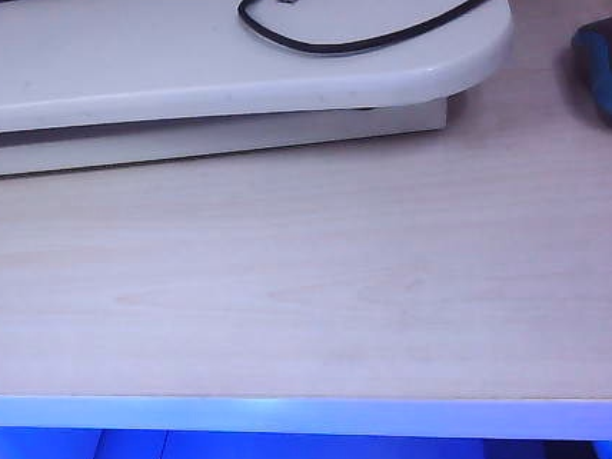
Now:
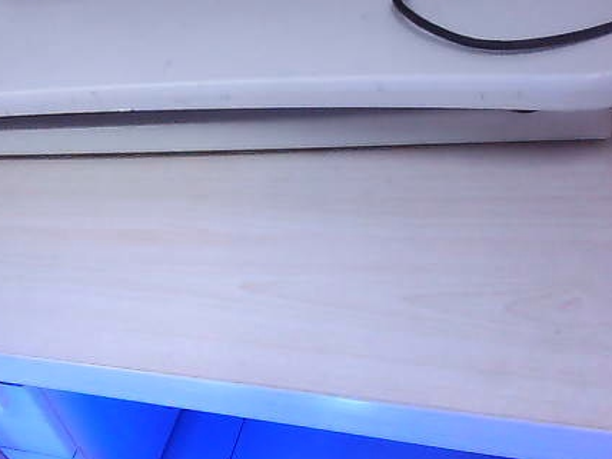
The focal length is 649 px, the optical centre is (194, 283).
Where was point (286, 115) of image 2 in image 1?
[148, 127]
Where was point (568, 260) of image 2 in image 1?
[411, 245]
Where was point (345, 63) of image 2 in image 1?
[196, 74]
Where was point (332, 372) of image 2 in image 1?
[204, 374]
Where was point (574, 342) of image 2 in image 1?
[418, 320]
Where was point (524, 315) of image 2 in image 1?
[374, 300]
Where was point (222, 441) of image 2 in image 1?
[147, 453]
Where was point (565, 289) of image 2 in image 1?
[410, 272]
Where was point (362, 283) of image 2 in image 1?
[230, 285]
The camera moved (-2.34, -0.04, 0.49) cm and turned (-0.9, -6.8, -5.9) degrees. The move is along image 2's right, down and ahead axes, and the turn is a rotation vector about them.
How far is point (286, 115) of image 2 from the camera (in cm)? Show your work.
Match in image 1: (148, 127)
Lens distortion: small
Corrected for the turn = (148, 127) rotated by (0.9, 6.8, 5.9) degrees = (242, 116)
Shift in x = 242 − 286 = -44 px
Pixels from centre = 242 − 194 = 48 px
Depth = (focal length × move right − pixels from centre × move ahead) / shift = (649 × (-2.34) − 48 × 0.49) / (-44) = (-1518.66 − 23.52) / (-44) = -1542.18 / (-44) = 35.0 cm
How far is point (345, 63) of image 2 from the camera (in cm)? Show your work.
Match in image 1: (196, 74)
Lens distortion: small
Corrected for the turn = (196, 74) rotated by (0.9, 6.8, 5.9) degrees = (296, 66)
Shift in x = 296 − 345 = -49 px
Pixels from centre = 296 − 194 = 102 px
Depth = (focal length × move right − pixels from centre × move ahead) / shift = (649 × (-2.34) − 102 × 0.49) / (-49) = (-1518.66 − 49.98) / (-49) = -1568.64 / (-49) = 32.0 cm
